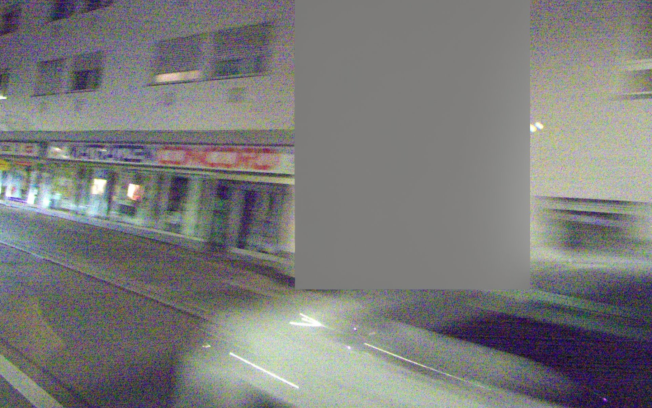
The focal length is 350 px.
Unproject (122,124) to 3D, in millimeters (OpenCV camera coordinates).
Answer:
(-6385, -2380, 11187)

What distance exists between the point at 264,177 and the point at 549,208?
715 centimetres

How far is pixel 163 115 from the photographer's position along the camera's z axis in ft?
33.9

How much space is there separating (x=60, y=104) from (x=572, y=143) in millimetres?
15685

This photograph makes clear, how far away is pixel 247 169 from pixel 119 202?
20.4 feet

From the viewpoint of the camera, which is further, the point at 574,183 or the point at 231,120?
the point at 231,120

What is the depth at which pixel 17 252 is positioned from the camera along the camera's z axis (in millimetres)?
7189

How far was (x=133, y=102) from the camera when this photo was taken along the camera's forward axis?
11048mm

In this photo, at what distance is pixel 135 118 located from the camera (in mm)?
10969

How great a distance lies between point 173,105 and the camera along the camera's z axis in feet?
33.5

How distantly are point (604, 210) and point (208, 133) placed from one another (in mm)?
8832

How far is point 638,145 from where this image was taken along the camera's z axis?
15.6ft

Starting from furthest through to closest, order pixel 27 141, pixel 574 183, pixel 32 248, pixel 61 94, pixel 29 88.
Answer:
pixel 27 141, pixel 29 88, pixel 61 94, pixel 32 248, pixel 574 183

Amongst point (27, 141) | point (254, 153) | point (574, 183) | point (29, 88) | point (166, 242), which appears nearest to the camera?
point (574, 183)

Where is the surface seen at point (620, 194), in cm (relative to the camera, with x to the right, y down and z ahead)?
(397, -12, 477)

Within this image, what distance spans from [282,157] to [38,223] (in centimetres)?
898

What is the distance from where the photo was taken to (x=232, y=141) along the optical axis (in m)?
10.3

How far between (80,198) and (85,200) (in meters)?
0.37

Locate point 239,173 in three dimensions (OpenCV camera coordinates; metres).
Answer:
(-2.61, -0.87, 10.70)

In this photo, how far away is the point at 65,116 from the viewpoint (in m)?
12.8

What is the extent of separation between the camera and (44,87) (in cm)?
1385

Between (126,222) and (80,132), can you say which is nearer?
(80,132)

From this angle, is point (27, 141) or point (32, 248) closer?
point (32, 248)
